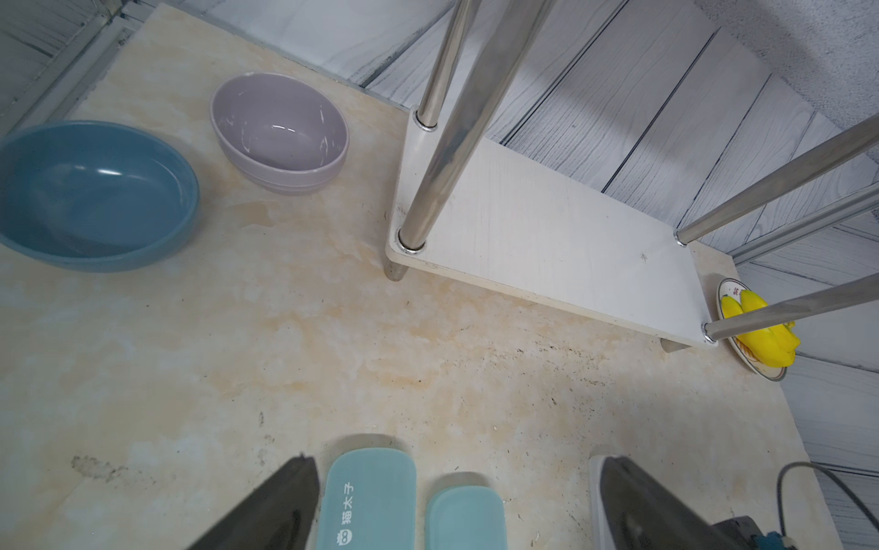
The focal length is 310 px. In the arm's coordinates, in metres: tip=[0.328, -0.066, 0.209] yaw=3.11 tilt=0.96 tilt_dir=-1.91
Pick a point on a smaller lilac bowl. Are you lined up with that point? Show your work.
Smaller lilac bowl: at (279, 124)
Where the gripper would land if lowered straight down: (358, 451)
Gap right in the picture ~ -0.113 m
Gap up in the picture ~ 0.280 m
Picture right, in the arm's axes = (cos(yaw), sin(yaw)) = (cos(3.11), sin(3.11)) = (-1.000, 0.032)
Picture up, in the arm's axes = (-sin(yaw), cos(yaw)) = (-0.032, -1.000)
Move = gap right * picture right + gap up * picture up = -0.113 * (-1.000, 0.032) + 0.280 * (-0.032, -1.000) = (0.104, -0.284) m
Target = tip + move = (0.328, -0.066) + (0.104, -0.284) = (0.432, -0.350) m
Length of the move = sqrt(0.104**2 + (-0.284)**2) = 0.302 m
Lined up (within 0.02 m)? 0.302 >= 0.02, so no
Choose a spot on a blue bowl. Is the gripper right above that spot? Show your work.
Blue bowl: at (99, 189)
Where the gripper would land if lowered straight down: (358, 451)
Gap right in the picture ~ -0.221 m
Gap up in the picture ~ 0.178 m
Picture right, in the arm's axes = (cos(yaw), sin(yaw)) = (cos(3.11), sin(3.11)) = (-1.000, 0.032)
Picture up, in the arm's axes = (-sin(yaw), cos(yaw)) = (-0.032, -1.000)
Move = gap right * picture right + gap up * picture up = -0.221 * (-1.000, 0.032) + 0.178 * (-0.032, -1.000) = (0.215, -0.185) m
Target = tip + move = (0.328, -0.066) + (0.215, -0.185) = (0.543, -0.251) m
Length of the move = sqrt(0.215**2 + (-0.185)**2) = 0.284 m
Lined up (within 0.02 m)? 0.284 >= 0.02, so no
